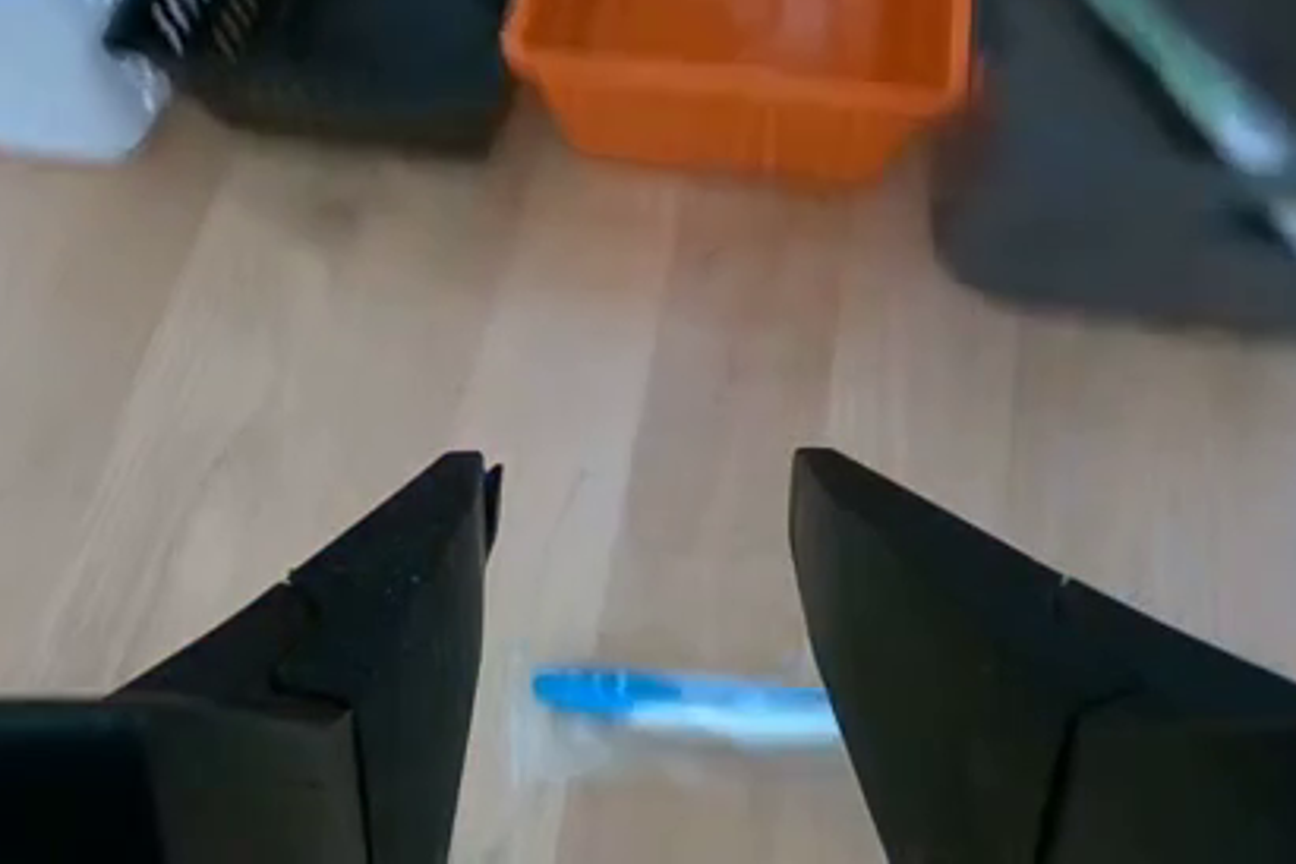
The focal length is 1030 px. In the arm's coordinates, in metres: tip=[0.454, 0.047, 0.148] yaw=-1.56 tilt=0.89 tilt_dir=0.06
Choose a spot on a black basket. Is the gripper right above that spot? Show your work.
Black basket: pixel (316, 1)
Where the gripper would land: (624, 712)
Error right in the picture ~ -0.094 m
Error up in the picture ~ 0.225 m
Picture right, in the arm's axes = (cos(yaw), sin(yaw)) = (cos(-1.56), sin(-1.56)) = (0.011, -1.000)
Picture up, in the arm's axes = (-sin(yaw), cos(yaw)) = (1.000, 0.011)
Move = error right * picture right + error up * picture up = -0.094 * (0.011, -1.000) + 0.225 * (1.000, 0.011) = (0.224, 0.096) m
Target = tip + move = (0.454, 0.047) + (0.224, 0.096) = (0.678, 0.143) m
Length of the move = sqrt(0.224**2 + 0.096**2) = 0.244 m
Lined up (within 0.02 m)? 0.244 >= 0.02, so no
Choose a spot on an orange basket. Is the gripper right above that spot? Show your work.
Orange basket: pixel (736, 39)
Where the gripper would land: (624, 712)
Error right in the picture ~ 0.043 m
Error up in the picture ~ 0.197 m
Picture right, in the arm's axes = (cos(yaw), sin(yaw)) = (cos(-1.56), sin(-1.56)) = (0.011, -1.000)
Picture up, in the arm's axes = (-sin(yaw), cos(yaw)) = (1.000, 0.011)
Move = error right * picture right + error up * picture up = 0.043 * (0.011, -1.000) + 0.197 * (1.000, 0.011) = (0.197, -0.041) m
Target = tip + move = (0.454, 0.047) + (0.197, -0.041) = (0.651, 0.006) m
Length of the move = sqrt(0.197**2 + (-0.041)**2) = 0.201 m
Lined up (within 0.02 m)? 0.201 >= 0.02, so no
